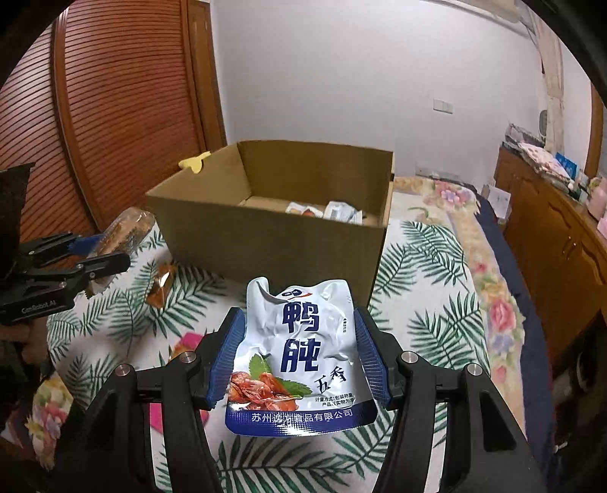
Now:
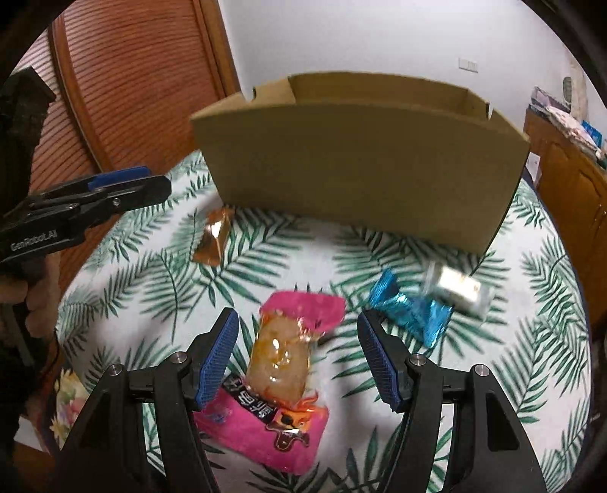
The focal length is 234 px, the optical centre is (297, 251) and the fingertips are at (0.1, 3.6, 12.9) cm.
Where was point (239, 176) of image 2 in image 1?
[180, 242]
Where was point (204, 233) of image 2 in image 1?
[154, 282]
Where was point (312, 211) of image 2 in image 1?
[233, 271]
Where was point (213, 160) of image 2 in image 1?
[164, 227]
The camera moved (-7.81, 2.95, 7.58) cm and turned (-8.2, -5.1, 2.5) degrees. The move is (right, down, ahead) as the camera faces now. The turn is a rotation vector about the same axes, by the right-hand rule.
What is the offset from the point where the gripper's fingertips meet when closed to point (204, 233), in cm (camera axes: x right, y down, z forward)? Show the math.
Match in image 1: (154, 282)
Lens distortion: too large to triangulate
Depth by eye ≈ 22.9 cm
Right of the camera ≈ -9.6 cm
Down from the camera ≈ -2.0 cm
Offset = (right, down, depth) − fingertips = (-9.6, -2.0, 22.9) − (0.1, 3.6, 12.9) = (-9.7, -5.6, 10.0) cm
Would closing now pinch that exact spot? no
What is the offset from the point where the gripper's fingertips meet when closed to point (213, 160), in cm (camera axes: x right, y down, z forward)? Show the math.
Match in image 1: (164, 227)
Lens distortion: too large to triangulate
Depth by eye ≈ 23.3 cm
Right of the camera ≈ -9.3 cm
Down from the camera ≈ -10.1 cm
Offset = (right, down, depth) − fingertips = (-9.3, -10.1, 23.3) − (0.1, 3.6, 12.9) = (-9.4, -13.7, 10.4) cm
Would closing now pinch that exact spot? no
